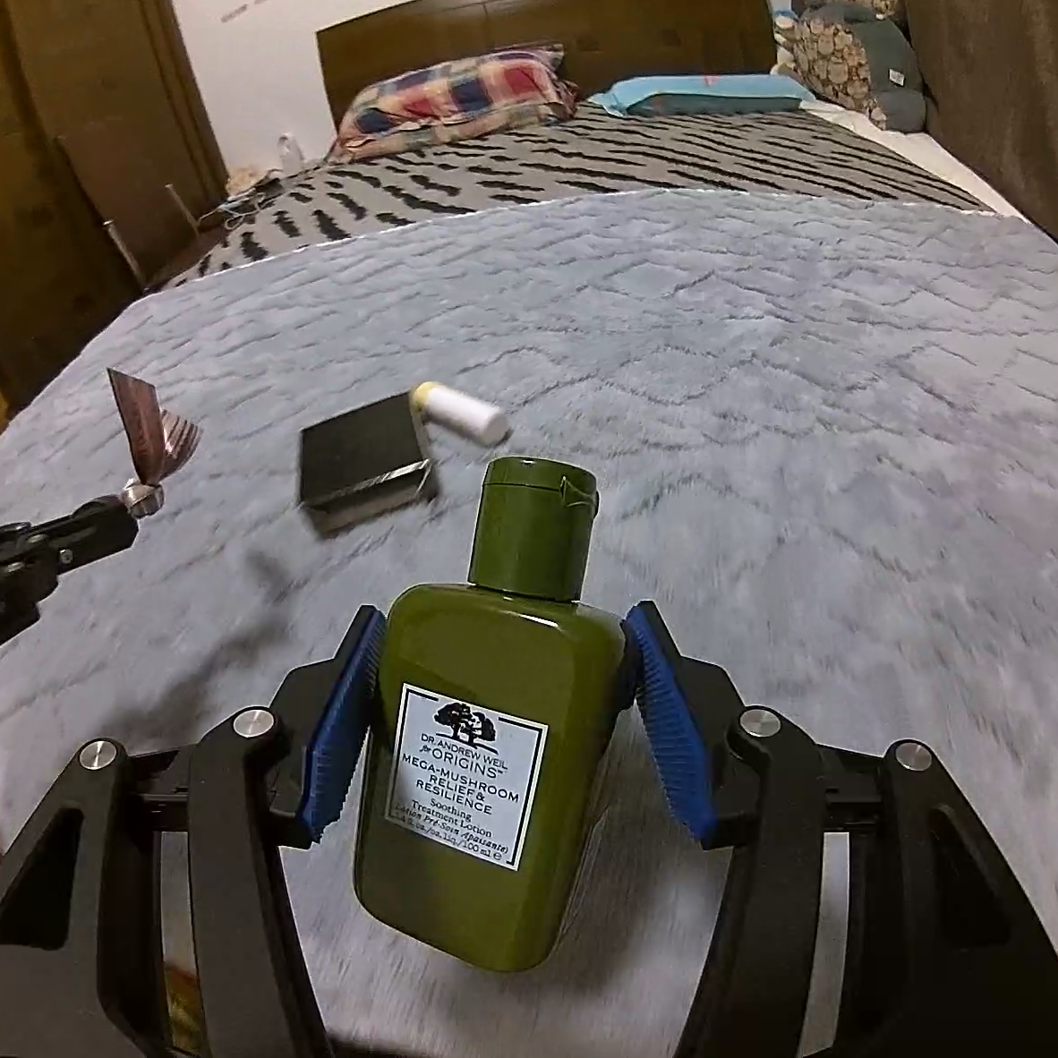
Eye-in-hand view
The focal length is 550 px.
Suppose the image were accidentally flipped left-to-right. On which side of centre would the flat black box near x=364, y=459 then be, right or left?

right

If your eyes travel up the frame, which of the yellow cap near x=422, y=395 or the olive-green lotion bottle near x=494, y=737 is the final one they meet?

the yellow cap

Moving straight at a fixed speed, which of the yellow cap near x=422, y=395 or the olive-green lotion bottle near x=494, y=737 would take the camera fewer seconds to touch?

the olive-green lotion bottle

To tow the flat black box near x=364, y=459 closer to the centre of the photo, which side of it should the rope be tied to, left or right?

right

